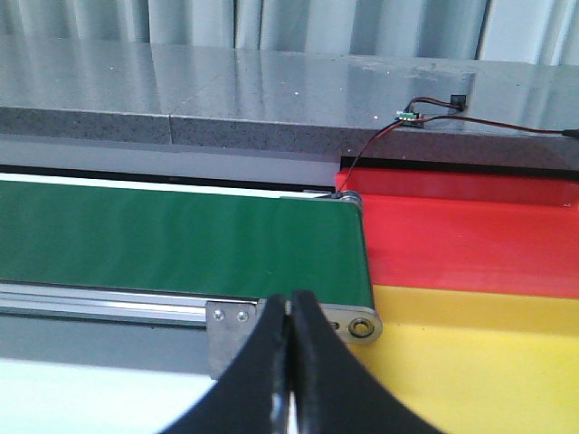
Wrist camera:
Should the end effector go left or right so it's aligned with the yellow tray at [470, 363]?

right

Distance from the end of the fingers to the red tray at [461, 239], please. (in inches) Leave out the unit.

16.8

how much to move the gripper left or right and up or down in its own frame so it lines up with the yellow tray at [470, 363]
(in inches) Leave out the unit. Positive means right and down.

[5.3, 6.2]

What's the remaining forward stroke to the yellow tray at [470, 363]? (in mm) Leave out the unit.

177

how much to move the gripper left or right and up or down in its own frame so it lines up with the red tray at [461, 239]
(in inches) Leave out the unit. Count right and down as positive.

[7.5, 5.4]

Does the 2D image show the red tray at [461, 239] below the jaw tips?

no

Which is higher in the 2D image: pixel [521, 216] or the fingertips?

pixel [521, 216]

